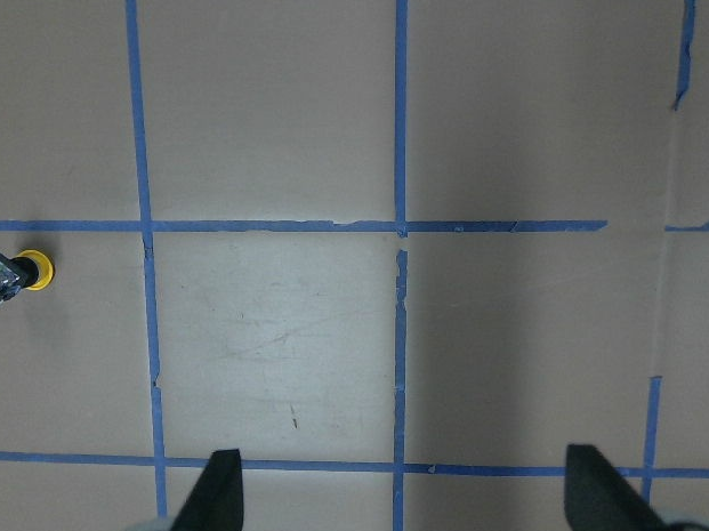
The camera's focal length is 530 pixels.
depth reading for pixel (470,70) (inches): 18.4
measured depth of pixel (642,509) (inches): 4.4
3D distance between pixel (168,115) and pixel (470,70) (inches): 10.6
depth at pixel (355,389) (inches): 20.1
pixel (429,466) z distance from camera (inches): 20.6
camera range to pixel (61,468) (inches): 20.1
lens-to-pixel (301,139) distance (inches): 18.5
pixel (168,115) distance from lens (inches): 18.2
